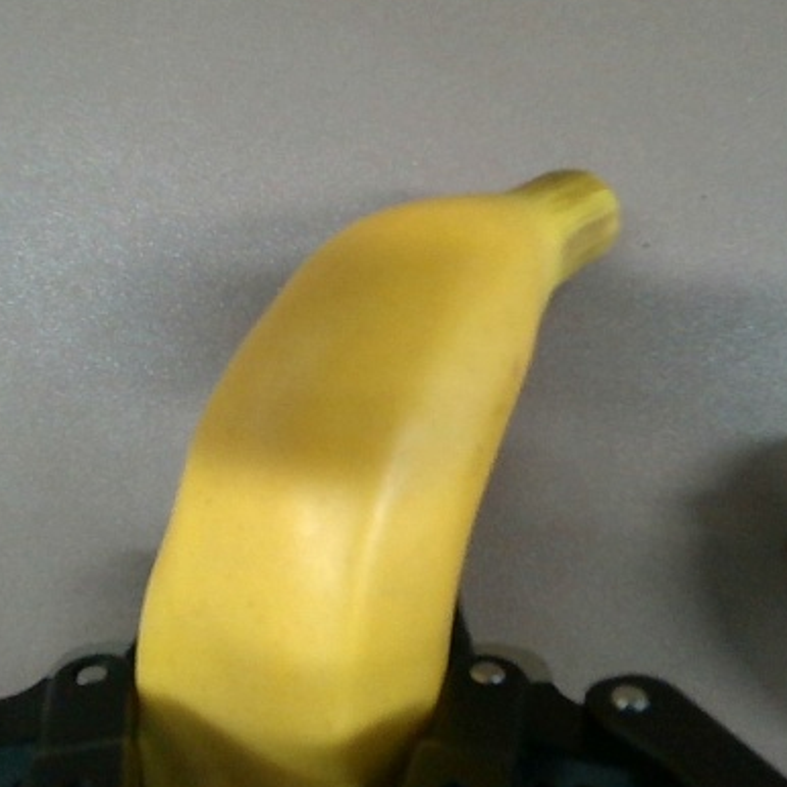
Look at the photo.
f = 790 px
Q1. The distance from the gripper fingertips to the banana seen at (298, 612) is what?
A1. Right now, the banana seen at (298, 612) is 6.8 cm from the gripper tips.

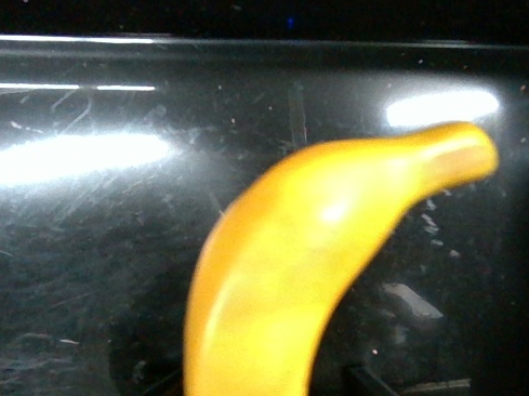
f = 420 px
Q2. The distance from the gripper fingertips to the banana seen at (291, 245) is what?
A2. Right now, the banana seen at (291, 245) is 8.2 cm from the gripper tips.

